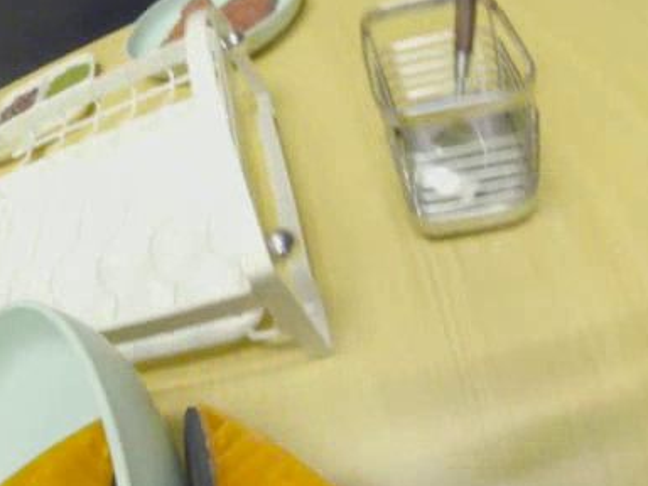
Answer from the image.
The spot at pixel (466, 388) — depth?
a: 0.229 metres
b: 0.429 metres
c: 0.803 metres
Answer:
a: 0.229 metres
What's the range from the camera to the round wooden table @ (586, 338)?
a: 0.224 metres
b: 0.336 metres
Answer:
a: 0.224 metres
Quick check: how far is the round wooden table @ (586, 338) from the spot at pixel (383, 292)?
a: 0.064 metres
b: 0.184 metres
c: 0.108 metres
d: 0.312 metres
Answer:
c: 0.108 metres
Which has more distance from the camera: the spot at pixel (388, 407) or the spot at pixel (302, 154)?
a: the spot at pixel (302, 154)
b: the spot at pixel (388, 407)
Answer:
a: the spot at pixel (302, 154)
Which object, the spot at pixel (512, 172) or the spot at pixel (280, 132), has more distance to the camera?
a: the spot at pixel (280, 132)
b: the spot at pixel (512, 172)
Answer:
a: the spot at pixel (280, 132)
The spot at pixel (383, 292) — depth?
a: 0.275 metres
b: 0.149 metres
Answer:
a: 0.275 metres
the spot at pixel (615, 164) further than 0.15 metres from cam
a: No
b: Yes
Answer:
b: Yes
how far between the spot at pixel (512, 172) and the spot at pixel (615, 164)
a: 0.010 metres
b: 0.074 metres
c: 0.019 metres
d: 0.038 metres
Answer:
b: 0.074 metres
